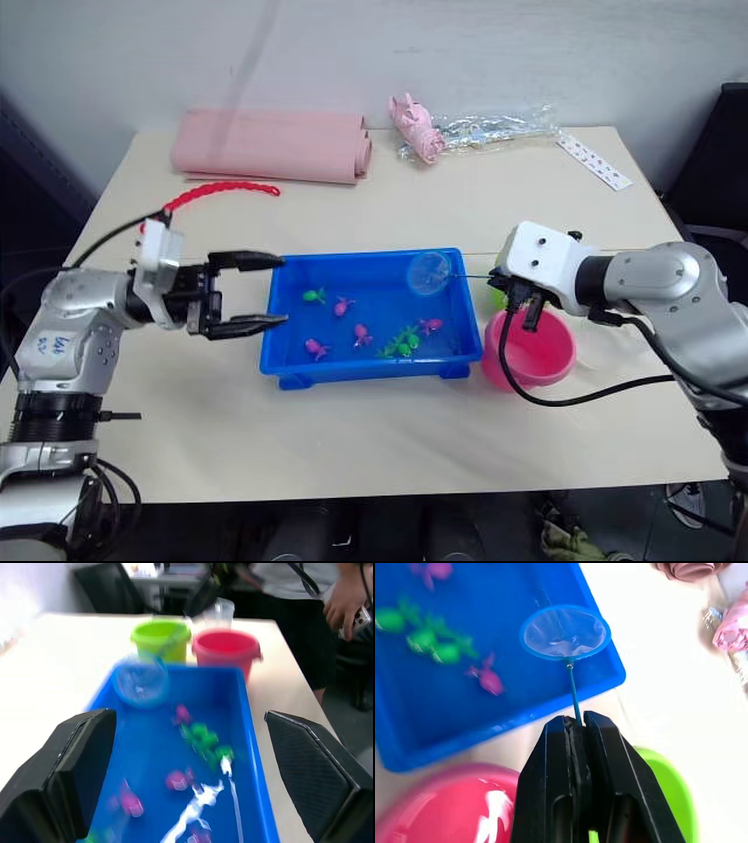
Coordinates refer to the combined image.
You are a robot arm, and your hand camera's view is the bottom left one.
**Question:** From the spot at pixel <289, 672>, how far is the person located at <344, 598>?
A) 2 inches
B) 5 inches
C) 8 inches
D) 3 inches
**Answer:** C

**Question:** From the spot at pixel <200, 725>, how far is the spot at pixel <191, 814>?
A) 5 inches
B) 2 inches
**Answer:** A

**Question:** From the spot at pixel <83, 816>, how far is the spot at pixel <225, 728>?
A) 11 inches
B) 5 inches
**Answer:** A

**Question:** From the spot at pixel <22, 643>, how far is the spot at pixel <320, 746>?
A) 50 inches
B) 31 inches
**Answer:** B

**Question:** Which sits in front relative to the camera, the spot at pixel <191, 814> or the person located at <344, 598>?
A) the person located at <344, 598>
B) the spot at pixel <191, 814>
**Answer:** B

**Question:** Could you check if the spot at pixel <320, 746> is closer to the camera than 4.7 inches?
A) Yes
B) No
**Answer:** A

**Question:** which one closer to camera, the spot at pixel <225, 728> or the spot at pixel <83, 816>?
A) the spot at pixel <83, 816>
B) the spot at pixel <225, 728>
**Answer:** A

